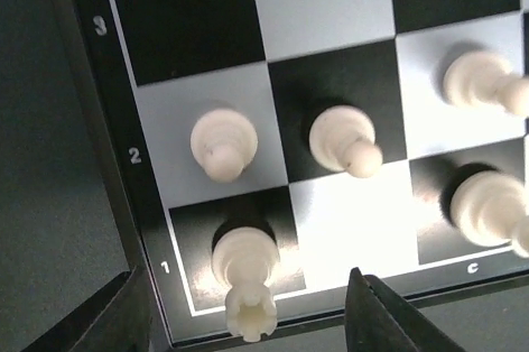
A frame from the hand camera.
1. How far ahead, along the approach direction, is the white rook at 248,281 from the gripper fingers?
0.5cm
